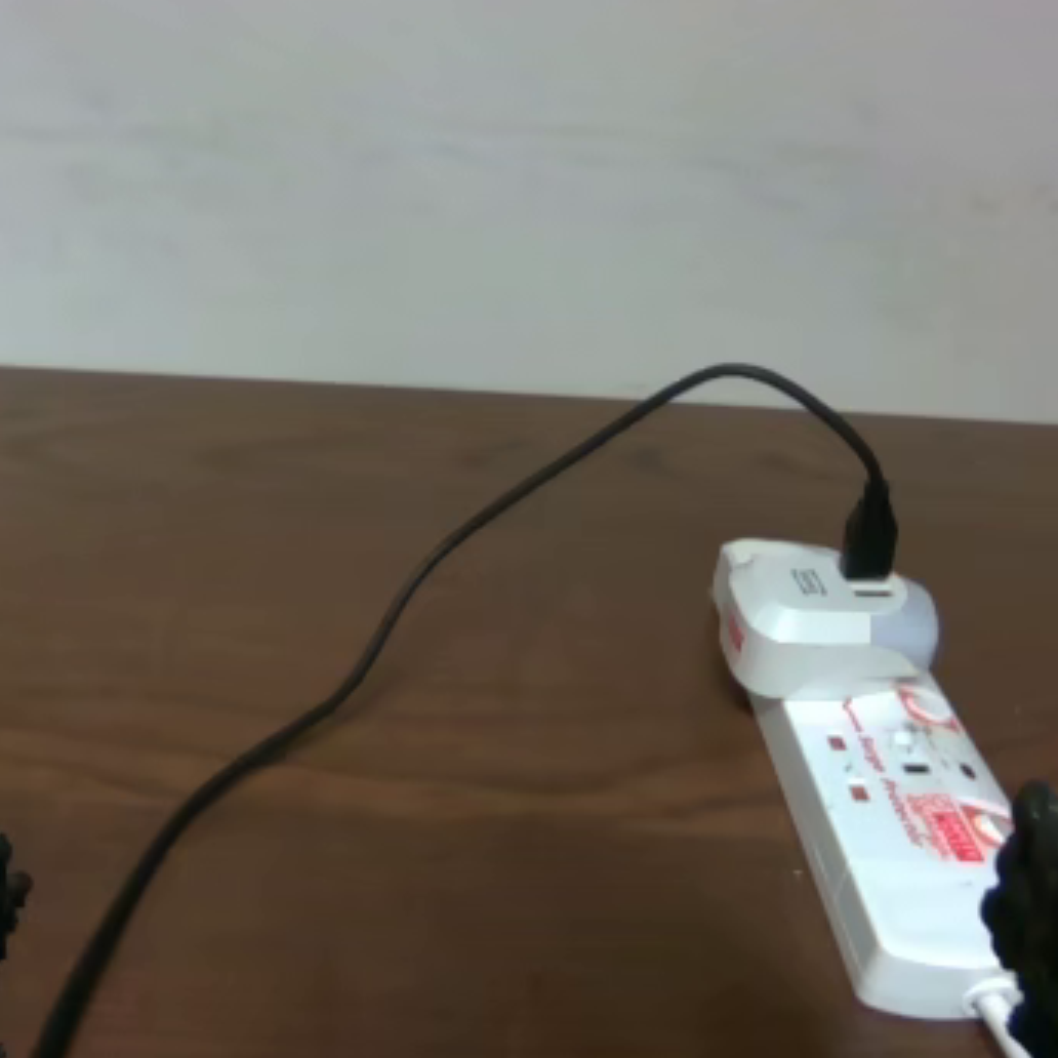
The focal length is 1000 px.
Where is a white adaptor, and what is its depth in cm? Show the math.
Position in the image: (896, 798)
Edge pixels: (797, 545), (974, 1013)
Apparent size = sqrt((974 - 797)^2 + (1013 - 545)^2) = 500 px
Actual size: about 15.8 cm
Distance from the camera = focal length * actual size / apparent size = 1000 * 15.8 / 500 = 31.6 cm
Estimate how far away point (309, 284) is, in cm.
58.9
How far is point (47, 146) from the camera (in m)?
0.55
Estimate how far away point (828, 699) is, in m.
0.34
